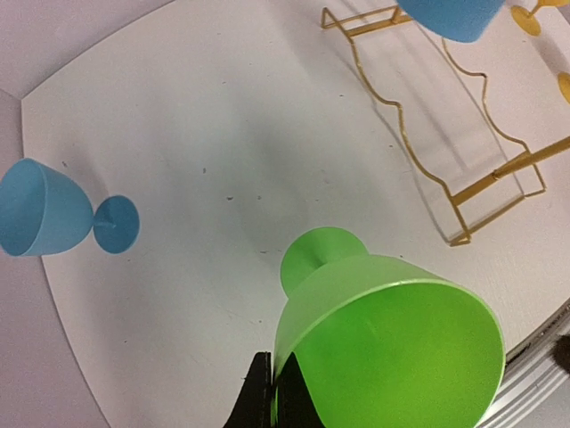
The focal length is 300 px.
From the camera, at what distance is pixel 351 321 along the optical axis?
157 millimetres

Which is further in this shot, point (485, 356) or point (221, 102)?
point (221, 102)

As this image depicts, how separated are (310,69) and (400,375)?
0.359 meters

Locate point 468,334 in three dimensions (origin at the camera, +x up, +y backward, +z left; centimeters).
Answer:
(-4.8, -9.4, -7.4)

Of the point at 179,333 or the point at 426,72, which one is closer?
the point at 179,333

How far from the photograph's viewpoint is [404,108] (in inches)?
13.83

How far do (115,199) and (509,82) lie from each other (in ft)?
1.982

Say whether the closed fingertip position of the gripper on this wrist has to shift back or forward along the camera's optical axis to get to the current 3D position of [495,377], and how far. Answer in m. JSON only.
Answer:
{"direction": "back", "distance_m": 0.017}

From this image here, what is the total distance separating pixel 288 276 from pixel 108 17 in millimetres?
497

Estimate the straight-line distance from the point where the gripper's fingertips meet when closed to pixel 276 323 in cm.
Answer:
24.6

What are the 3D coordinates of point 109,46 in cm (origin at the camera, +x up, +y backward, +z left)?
(26.8, -40.0, 27.6)

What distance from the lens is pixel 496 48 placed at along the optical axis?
0.356 metres

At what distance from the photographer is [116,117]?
37.9cm

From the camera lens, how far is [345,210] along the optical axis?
339 millimetres

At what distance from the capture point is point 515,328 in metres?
0.300

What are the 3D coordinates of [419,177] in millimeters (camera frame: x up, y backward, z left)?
(37, -338, -172)

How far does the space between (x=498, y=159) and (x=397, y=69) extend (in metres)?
0.185

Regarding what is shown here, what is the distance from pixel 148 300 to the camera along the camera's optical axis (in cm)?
34.0

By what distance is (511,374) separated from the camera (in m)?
0.287

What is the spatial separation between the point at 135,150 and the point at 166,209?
0.315 ft

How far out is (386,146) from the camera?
13.62 inches

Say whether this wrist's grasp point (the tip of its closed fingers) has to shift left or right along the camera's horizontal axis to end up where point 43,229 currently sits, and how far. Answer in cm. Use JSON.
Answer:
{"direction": "left", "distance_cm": 18.6}

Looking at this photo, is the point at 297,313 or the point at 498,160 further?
the point at 498,160

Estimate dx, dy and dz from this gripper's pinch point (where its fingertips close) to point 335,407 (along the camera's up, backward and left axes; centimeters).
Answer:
(-3.8, -2.3, -2.7)

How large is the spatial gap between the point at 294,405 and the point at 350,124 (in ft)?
1.108
